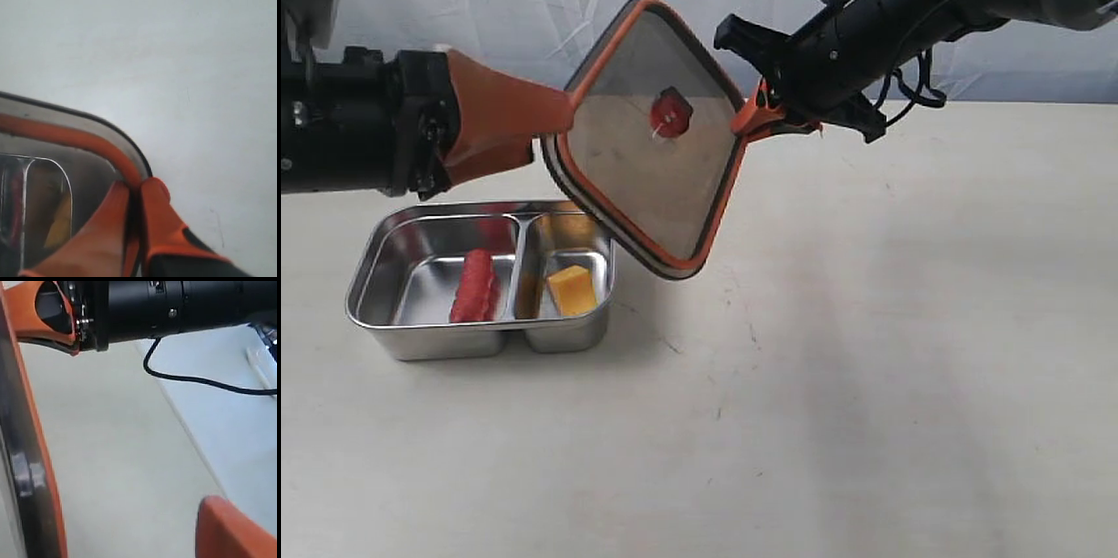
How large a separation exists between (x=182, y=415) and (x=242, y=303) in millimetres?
568

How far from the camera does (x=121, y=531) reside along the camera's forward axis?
0.561 m

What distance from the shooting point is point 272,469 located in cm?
112.9

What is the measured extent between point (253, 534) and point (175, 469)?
0.680m

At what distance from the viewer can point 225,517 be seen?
0.105 meters

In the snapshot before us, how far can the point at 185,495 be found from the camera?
29.64 inches

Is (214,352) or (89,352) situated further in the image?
(214,352)

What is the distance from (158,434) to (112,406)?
4.74 inches

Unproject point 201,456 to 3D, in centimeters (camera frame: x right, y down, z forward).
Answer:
(11.8, 7.0, 87.4)

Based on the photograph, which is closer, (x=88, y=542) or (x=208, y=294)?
(x=208, y=294)

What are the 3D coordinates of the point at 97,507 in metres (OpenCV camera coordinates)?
(-0.049, 0.107, 0.547)

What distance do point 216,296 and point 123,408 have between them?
0.435 m

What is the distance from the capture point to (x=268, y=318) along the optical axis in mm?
339

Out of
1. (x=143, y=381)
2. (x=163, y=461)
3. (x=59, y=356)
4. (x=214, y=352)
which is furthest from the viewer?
(x=214, y=352)

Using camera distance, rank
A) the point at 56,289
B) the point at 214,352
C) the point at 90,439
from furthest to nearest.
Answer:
the point at 214,352, the point at 90,439, the point at 56,289

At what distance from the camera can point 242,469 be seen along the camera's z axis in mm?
975

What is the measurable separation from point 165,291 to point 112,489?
0.337 metres

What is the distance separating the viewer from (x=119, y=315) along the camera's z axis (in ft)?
1.029

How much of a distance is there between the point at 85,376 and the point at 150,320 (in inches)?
15.23

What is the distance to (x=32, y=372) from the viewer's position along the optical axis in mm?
584

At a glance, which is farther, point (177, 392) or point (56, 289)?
point (177, 392)

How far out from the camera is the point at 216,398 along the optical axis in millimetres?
1097

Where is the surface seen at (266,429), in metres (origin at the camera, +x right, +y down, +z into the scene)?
(0.345, 0.026, 1.285)
